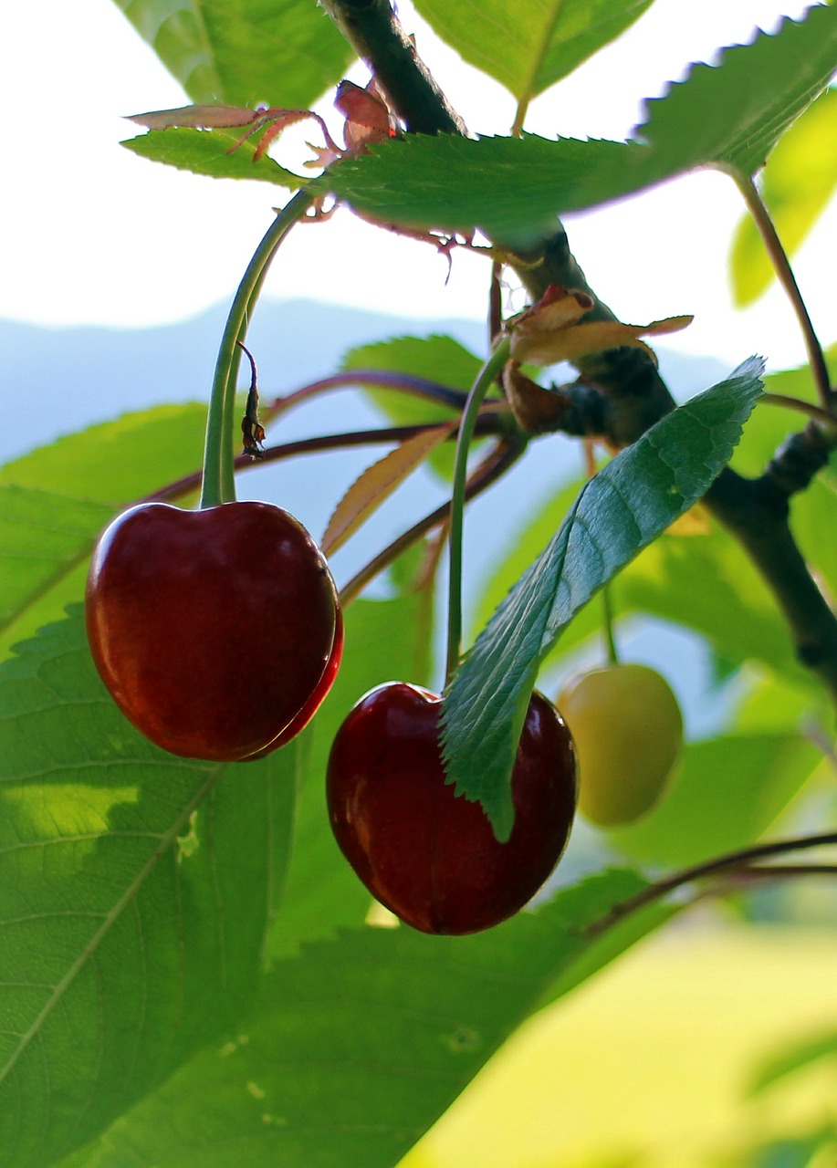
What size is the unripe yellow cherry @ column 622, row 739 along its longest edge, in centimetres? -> 2
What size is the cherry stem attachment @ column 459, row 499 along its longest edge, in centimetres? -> 3
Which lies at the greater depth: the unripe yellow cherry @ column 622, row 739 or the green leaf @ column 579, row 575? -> unripe yellow cherry
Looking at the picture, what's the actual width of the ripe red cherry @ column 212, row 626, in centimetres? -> 2
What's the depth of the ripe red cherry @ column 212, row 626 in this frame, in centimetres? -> 14
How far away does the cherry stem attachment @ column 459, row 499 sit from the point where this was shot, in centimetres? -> 16
